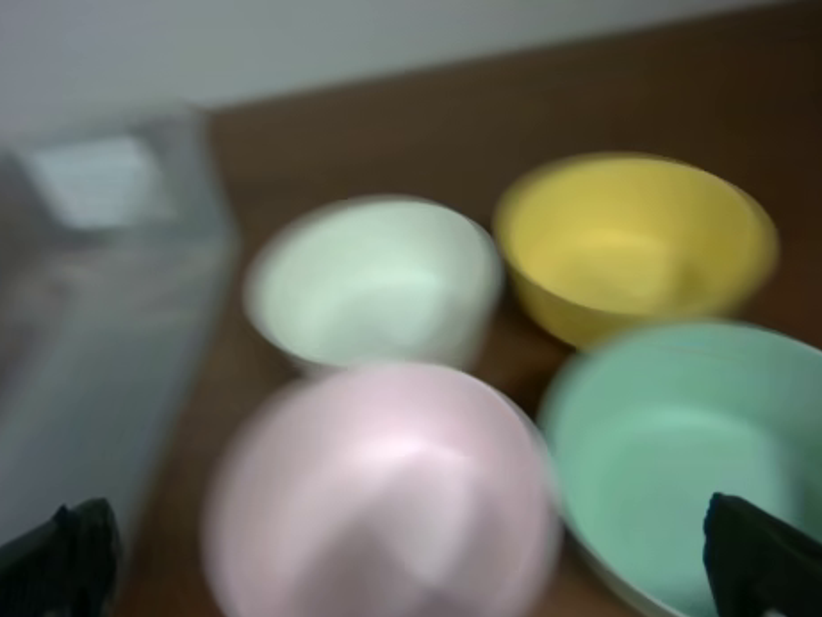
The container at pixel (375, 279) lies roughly 25.8 cm from the fingertips.
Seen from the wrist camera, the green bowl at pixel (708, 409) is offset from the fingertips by 13.2 cm to the right.
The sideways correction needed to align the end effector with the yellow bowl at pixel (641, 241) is 13.9 cm to the right.
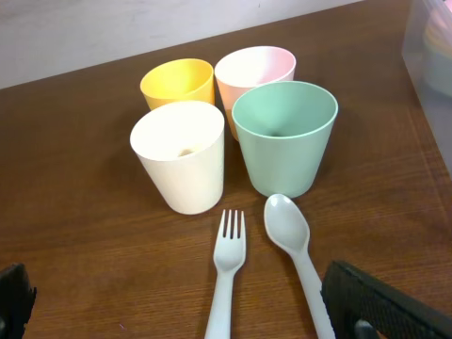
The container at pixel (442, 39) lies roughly 32.7 cm from the fingertips.
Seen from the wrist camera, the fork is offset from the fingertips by 4.2 cm to the right.
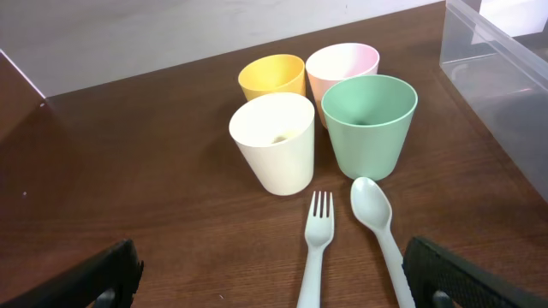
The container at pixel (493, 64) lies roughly 28.8 cm from the fingertips.
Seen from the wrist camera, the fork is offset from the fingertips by 4.2 cm to the right.
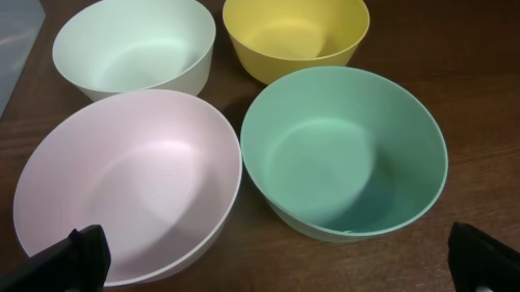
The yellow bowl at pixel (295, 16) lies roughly 27.9 cm from the fingertips.
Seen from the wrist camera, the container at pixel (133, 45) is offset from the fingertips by 12.7 cm to the left.
